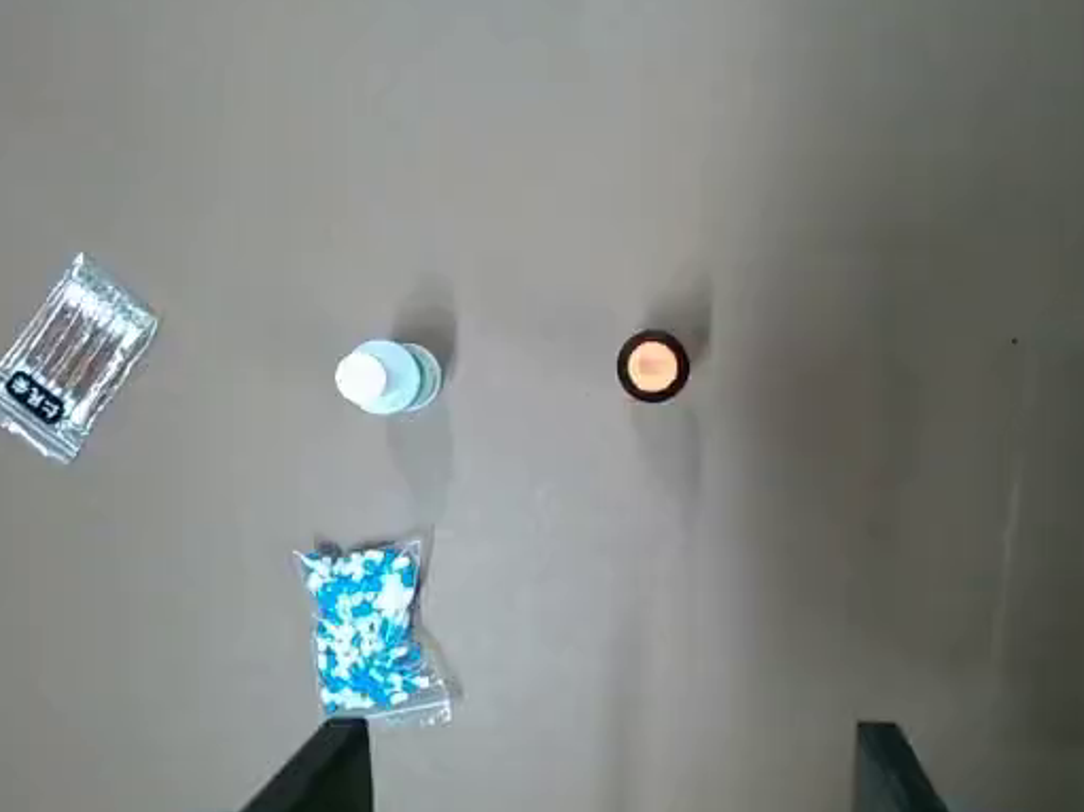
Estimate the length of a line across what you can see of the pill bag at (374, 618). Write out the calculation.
Actual span: about 12.9 cm
Edges: (362, 549), (392, 722)
Apparent span = sqrt((392 - 362)^2 + (722 - 549)^2) = 176 px
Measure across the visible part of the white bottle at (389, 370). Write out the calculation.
Actual span: about 4.4 cm
Edges: (389, 342), (389, 414)
Apparent span = 414 - 342 = 72 px
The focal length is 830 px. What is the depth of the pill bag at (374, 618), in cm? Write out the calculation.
Depth = focal length * actual span / apparent span = 830 * 12.9 / 176 = 60.8 cm
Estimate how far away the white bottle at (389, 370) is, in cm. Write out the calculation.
Depth = focal length * actual span / apparent span = 830 * 4.4 / 72 = 50.7 cm
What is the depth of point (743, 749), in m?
0.601
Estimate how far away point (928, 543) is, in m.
0.586
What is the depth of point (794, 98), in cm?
55.2
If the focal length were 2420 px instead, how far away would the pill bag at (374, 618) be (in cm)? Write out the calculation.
Depth = focal length * actual span / apparent span = 2420 * 12.9 / 176 = 177.4 cm
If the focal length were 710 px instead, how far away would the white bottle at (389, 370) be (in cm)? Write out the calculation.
Depth = focal length * actual span / apparent span = 710 * 4.4 / 72 = 43.4 cm
